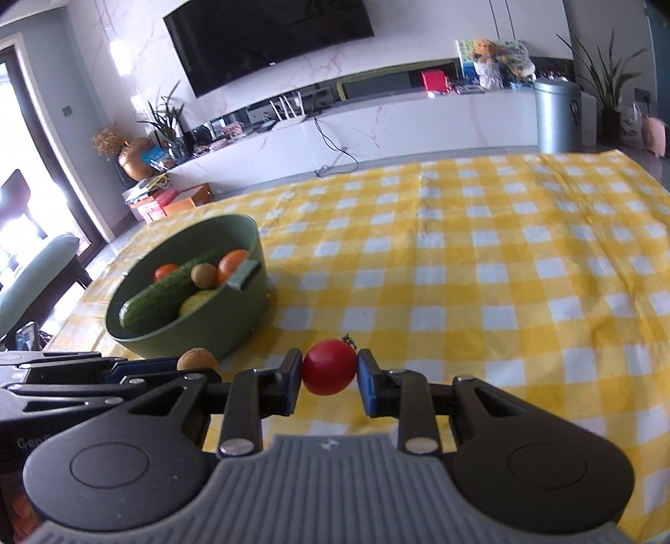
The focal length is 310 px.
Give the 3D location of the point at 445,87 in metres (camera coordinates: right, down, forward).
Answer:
(0.622, -1.045, 1.372)

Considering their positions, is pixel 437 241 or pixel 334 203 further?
pixel 334 203

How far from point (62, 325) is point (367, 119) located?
159.6cm

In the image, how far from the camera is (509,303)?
0.24 meters

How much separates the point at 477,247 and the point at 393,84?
1717 millimetres

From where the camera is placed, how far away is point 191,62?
1.52 meters

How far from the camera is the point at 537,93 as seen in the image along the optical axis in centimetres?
103.8

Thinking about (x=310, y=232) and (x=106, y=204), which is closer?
(x=310, y=232)

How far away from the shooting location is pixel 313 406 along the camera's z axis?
230 millimetres

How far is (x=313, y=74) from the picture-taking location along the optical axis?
158.8cm

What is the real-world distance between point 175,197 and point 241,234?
2.06 meters

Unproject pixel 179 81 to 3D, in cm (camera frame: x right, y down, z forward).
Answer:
(-106.0, -141.2, 169.6)

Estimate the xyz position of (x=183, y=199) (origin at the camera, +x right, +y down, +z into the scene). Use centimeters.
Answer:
(-99.3, -55.5, 191.0)

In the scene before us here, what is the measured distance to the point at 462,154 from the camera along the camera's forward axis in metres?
1.43

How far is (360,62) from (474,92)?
67.1cm

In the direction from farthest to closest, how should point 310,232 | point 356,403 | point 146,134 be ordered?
point 146,134, point 310,232, point 356,403

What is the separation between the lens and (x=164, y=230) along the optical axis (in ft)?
2.13

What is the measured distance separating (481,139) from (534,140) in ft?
1.04

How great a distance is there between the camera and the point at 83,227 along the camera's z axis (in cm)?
213.9

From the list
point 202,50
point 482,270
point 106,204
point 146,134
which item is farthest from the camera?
point 106,204

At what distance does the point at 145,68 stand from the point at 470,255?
255.8cm

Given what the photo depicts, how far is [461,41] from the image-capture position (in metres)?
1.24

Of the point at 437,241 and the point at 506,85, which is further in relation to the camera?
the point at 506,85
